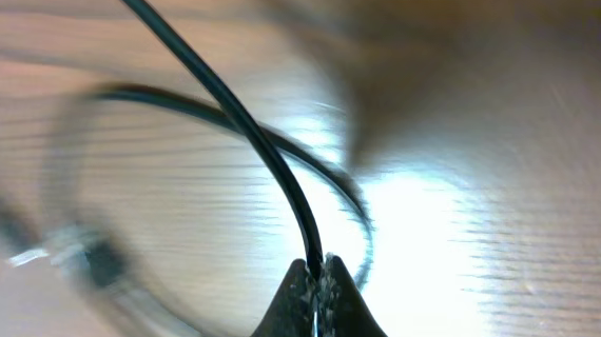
Give me the direct distance from point (x=234, y=32) to point (x=95, y=117).
A) 7.5 centimeters
B) 11.2 centimeters
C) 3.4 centimeters
D) 5.1 centimeters
Answer: A
Camera distance of point (x=427, y=47)?
A) 19.2 centimeters
B) 2.3 centimeters
C) 9.5 centimeters
D) 4.7 centimeters
Answer: C
What's the camera's distance to point (x=332, y=179)?
A) 6.3 centimeters
B) 23.6 centimeters
C) 3.3 centimeters
D) 12.2 centimeters
Answer: D
Checking: how far is point (x=36, y=284) from point (x=427, y=47)?
A) 26.0 centimeters
B) 52.6 centimeters
Answer: A
whether point (x=36, y=284) is farther from the viewer than point (x=418, y=119)
A) Yes
B) No
Answer: A
If I'm looking through this camera, how far away is point (x=595, y=189)?
A) 18.1 centimeters
B) 5.2 centimeters
C) 9.7 centimeters
D) 33.6 centimeters
Answer: C
